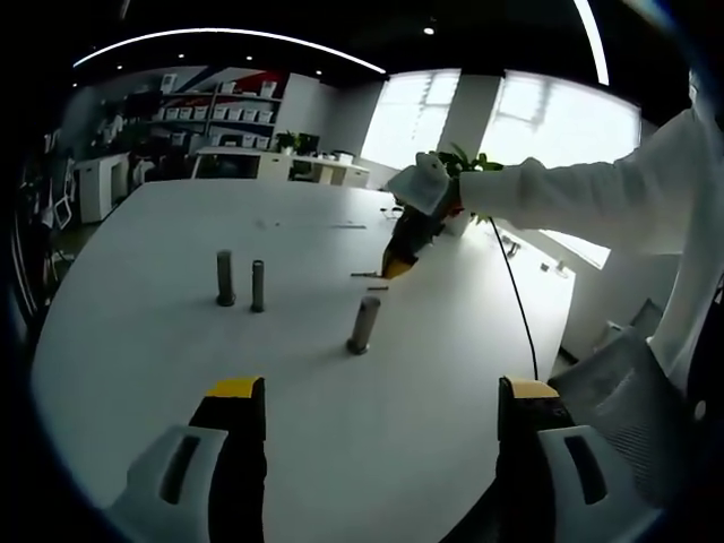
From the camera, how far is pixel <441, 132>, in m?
The camera is 2.64 m from pixel <441, 132>.

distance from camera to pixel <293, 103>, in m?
It's about 3.98 m away.

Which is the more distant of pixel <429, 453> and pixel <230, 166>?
Pixel <230, 166> is farther.

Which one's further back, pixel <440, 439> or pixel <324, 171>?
Pixel <324, 171>, it's more distant.

